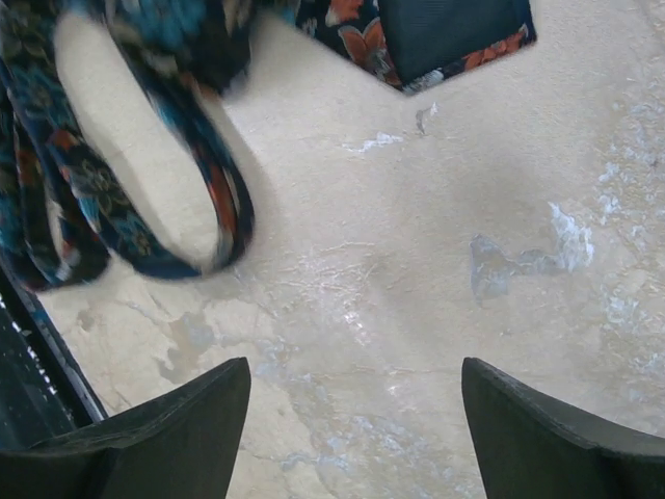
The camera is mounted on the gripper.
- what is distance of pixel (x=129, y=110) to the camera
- 26cm
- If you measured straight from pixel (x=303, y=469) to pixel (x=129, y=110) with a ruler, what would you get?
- 22cm
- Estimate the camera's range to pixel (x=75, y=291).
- 29cm
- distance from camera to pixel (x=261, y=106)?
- 24cm
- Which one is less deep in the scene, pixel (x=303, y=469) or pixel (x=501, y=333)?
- pixel (x=501, y=333)
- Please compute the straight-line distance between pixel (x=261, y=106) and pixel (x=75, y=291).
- 16cm
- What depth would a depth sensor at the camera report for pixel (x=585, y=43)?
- 19cm
